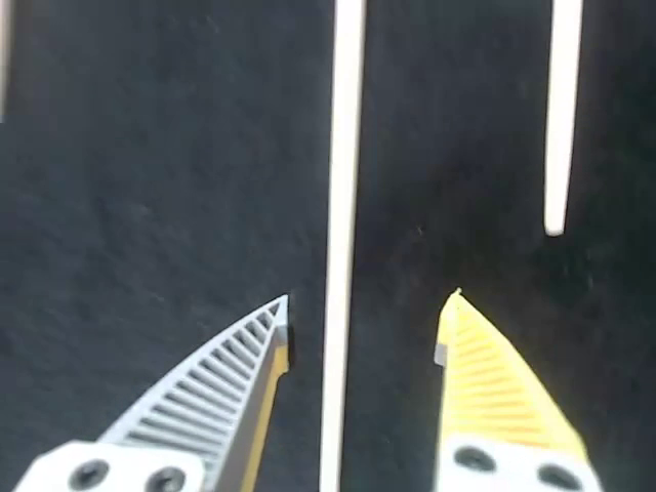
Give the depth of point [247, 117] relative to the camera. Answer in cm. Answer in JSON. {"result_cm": 12.9}
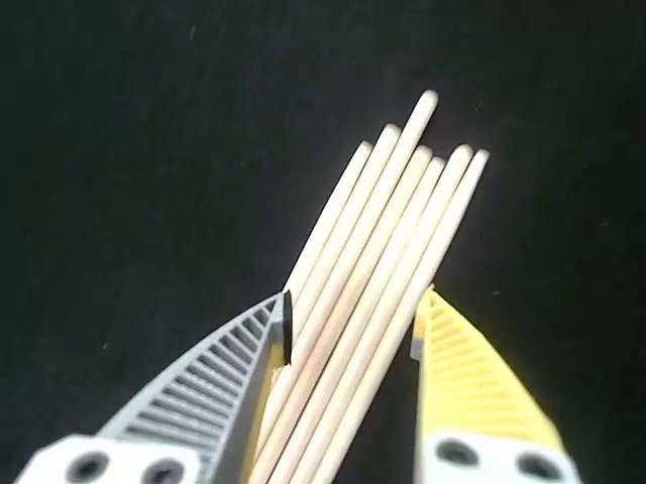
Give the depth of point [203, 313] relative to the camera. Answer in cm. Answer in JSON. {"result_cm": 14.3}
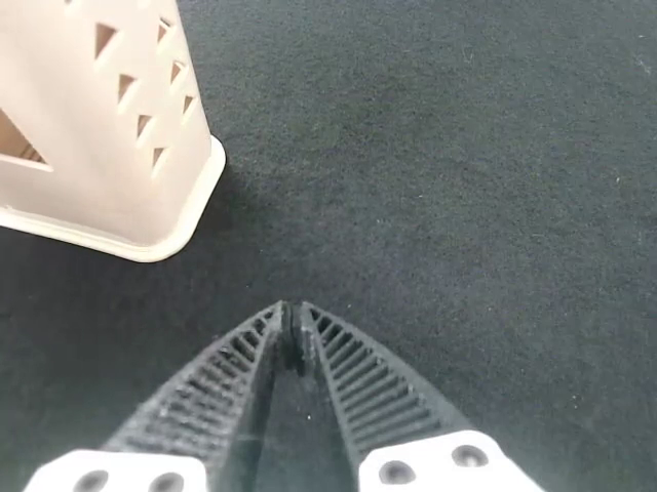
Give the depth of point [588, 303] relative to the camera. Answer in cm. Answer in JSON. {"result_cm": 20.8}
